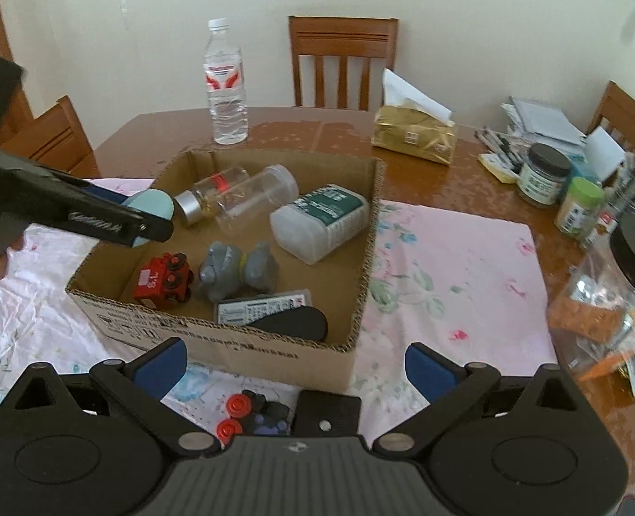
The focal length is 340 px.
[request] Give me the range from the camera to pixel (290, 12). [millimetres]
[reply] 999 mm.
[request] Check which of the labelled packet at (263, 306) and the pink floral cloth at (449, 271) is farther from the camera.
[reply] The pink floral cloth.
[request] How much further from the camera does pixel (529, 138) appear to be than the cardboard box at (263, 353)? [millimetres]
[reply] 656 mm.
